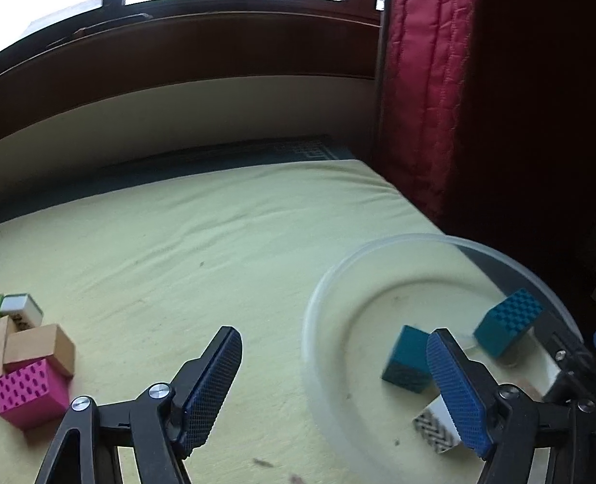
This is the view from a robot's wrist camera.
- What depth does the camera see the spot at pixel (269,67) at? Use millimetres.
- approx. 420 mm
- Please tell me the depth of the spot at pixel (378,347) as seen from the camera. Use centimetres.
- approx. 19.2 cm
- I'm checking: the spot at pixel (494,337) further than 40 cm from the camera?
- no
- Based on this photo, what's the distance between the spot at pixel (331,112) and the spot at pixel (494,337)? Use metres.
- approx. 0.465 m
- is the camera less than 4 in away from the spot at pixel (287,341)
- no
